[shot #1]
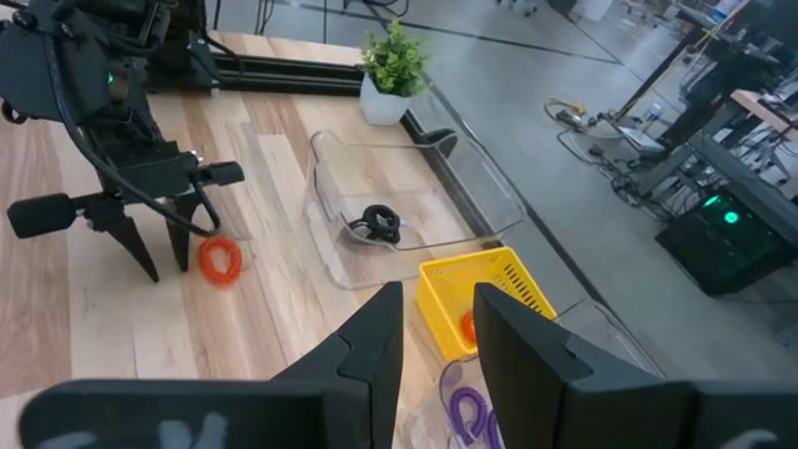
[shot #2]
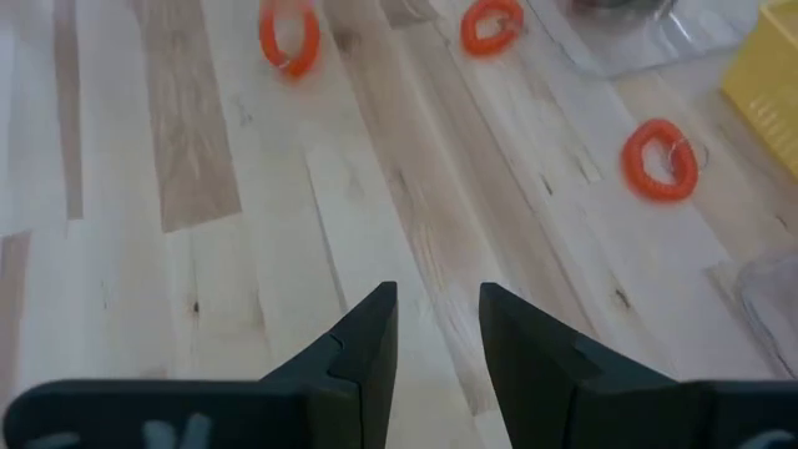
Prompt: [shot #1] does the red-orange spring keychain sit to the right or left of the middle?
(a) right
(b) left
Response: (b) left

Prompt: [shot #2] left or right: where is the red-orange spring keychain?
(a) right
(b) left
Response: (a) right

